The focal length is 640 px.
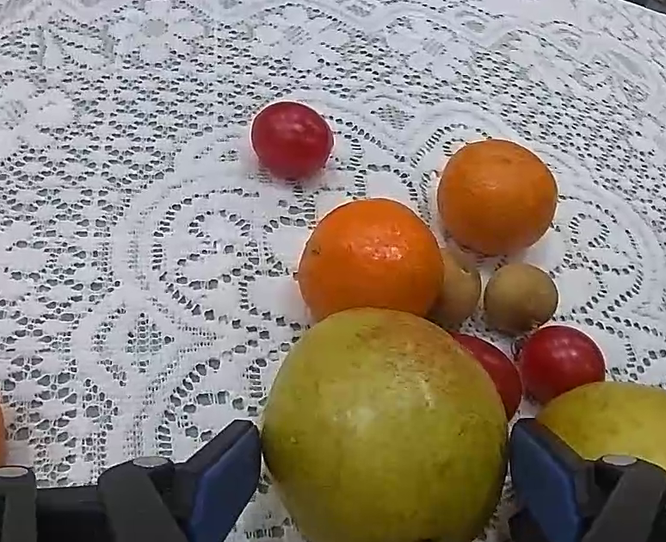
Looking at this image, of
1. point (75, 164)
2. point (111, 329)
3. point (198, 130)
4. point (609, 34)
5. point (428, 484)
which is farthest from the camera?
point (609, 34)

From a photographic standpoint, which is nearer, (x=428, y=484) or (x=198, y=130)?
(x=428, y=484)

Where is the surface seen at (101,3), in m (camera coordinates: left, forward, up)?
(0.126, 0.308, 0.142)

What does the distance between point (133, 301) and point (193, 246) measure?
32 mm

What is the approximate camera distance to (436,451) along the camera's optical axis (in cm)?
12.6

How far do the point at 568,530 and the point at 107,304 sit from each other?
0.529 feet

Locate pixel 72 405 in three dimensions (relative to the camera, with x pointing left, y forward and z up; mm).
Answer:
(81, 184, -41)

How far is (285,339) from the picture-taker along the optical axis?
0.702 feet

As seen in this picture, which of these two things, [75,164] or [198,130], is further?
[198,130]

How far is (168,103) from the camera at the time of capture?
27.1cm

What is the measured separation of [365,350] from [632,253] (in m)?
0.196

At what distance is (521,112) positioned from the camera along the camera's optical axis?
0.326m

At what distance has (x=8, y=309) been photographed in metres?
0.196

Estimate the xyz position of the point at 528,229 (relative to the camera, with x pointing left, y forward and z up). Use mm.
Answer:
(-75, 238, 16)

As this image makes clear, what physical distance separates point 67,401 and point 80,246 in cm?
6.0

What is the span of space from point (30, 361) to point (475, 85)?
0.846 feet

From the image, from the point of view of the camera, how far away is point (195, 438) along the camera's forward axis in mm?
188

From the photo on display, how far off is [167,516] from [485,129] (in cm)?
26.7

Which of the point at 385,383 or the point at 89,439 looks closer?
the point at 385,383

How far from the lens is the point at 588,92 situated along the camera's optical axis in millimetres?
358

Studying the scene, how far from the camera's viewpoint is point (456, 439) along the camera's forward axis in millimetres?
128

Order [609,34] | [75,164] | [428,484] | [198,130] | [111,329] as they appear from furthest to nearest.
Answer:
[609,34], [198,130], [75,164], [111,329], [428,484]

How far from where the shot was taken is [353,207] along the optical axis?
201mm
